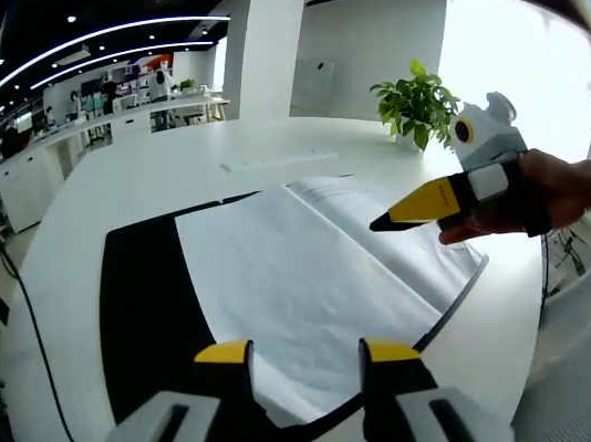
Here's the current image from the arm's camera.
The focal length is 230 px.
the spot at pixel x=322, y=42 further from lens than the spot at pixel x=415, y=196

Yes

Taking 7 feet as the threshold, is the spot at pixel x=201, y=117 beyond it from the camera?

Yes

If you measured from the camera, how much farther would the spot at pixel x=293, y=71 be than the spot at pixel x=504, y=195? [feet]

Approximately 8.1 feet

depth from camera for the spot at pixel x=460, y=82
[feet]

Approximately 5.3 feet

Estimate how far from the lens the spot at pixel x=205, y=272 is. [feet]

Approximately 0.7 feet

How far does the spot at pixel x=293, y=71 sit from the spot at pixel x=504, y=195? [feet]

Approximately 10.3 feet

